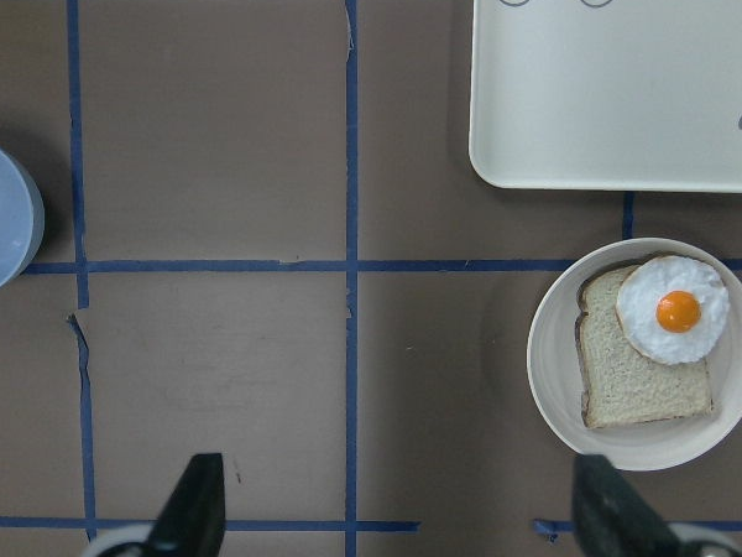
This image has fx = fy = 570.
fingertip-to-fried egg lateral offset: right 251 mm
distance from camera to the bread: 488 mm
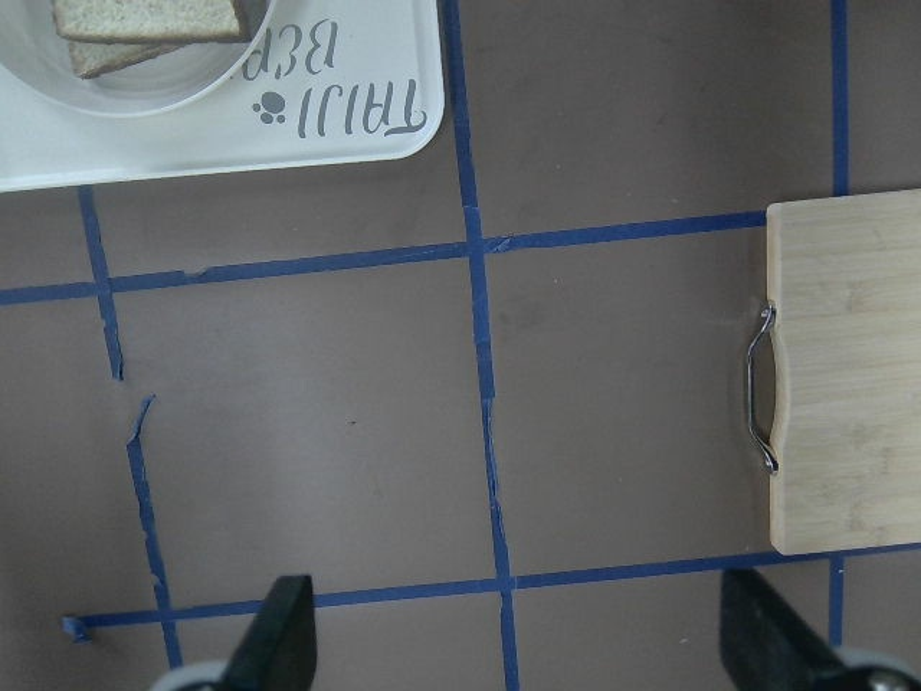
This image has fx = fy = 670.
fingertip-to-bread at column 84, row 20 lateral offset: left 227 mm
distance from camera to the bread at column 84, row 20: 375 mm
